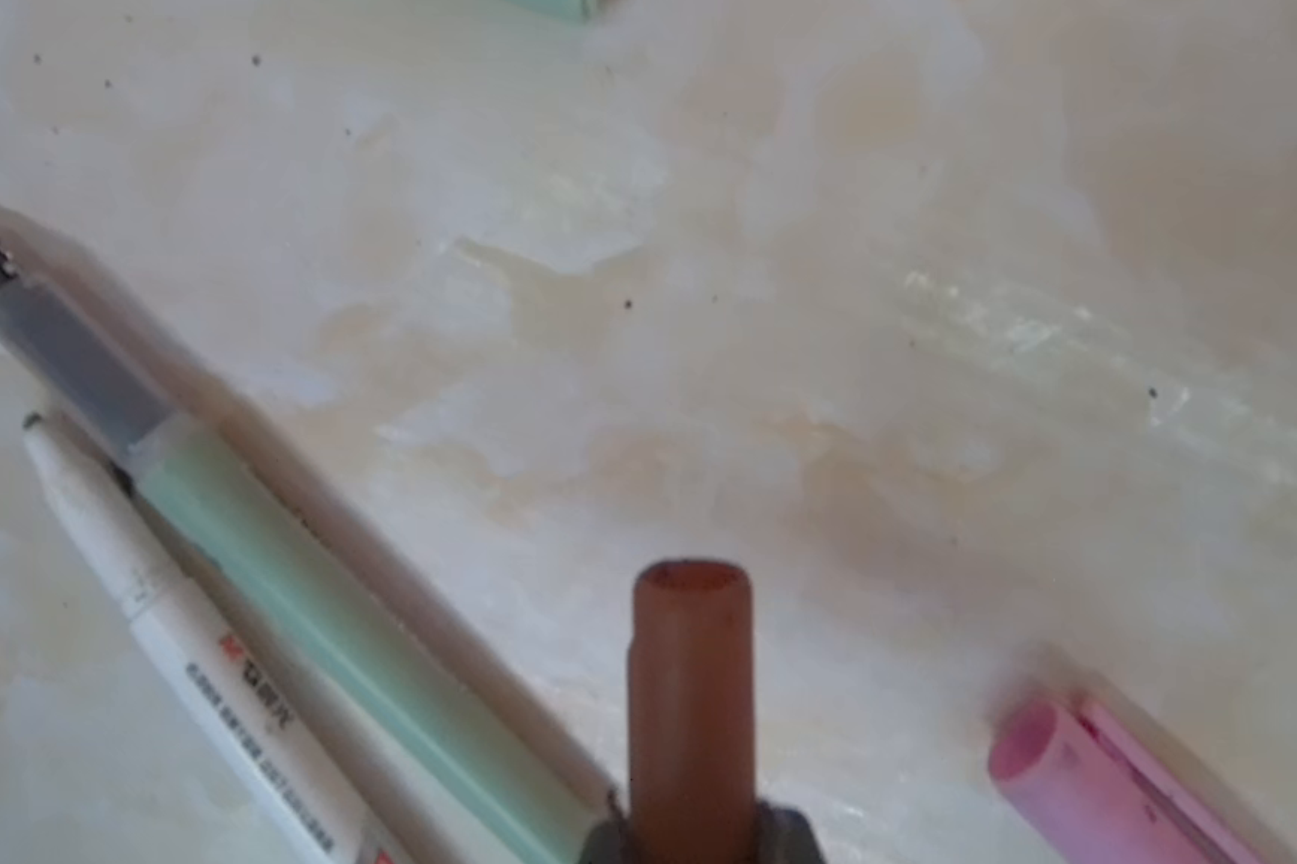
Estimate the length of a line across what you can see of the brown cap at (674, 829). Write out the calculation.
Real span ≈ 1.1 cm
Edges: (629, 829), (755, 829)
Span in the image = 755 - 629 = 126 px
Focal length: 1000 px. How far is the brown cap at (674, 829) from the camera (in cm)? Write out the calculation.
Depth = focal length × real span / span in the image = 1000 × 1.1 / 126 = 8.7 cm
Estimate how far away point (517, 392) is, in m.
0.14
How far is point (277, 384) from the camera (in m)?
0.14
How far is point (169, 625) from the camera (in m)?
0.14
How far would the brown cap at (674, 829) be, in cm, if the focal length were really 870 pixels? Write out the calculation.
Depth = focal length × real span / span in the image = 870 × 1.1 / 126 = 7.6 cm
